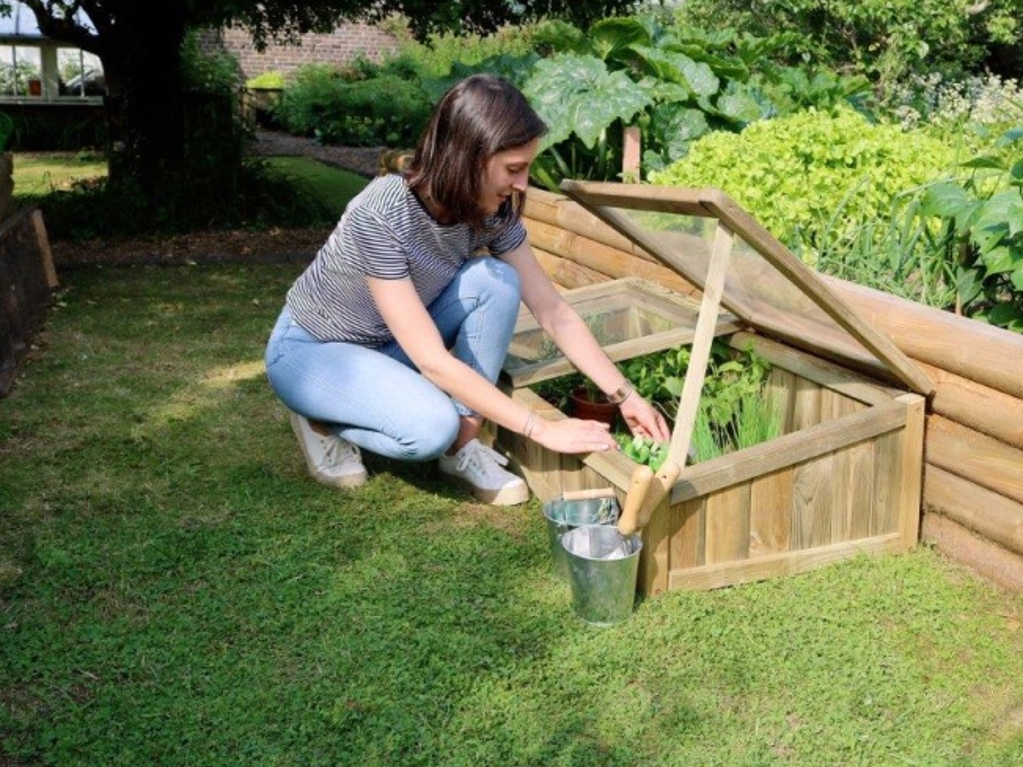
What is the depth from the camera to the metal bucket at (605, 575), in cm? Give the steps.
Edges: (600, 525), (600, 626)
True size parallel to the image plane ≈ 26.3 cm
Apparent size = 626 - 525 = 101 px
Focal length ≈ 1170 px
Distance = focal length · true size / apparent size = 1170 · 26.3 / 101 = 304.7 cm
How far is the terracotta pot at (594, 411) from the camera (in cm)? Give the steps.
Edges: (569, 399), (618, 416)
True size parallel to the image plane ≈ 18.3 cm
Apparent size = √((618 - 569)² + (416 - 399)²) = 52 px
Distance = focal length · true size / apparent size = 1170 · 18.3 / 52 = 411.8 cm
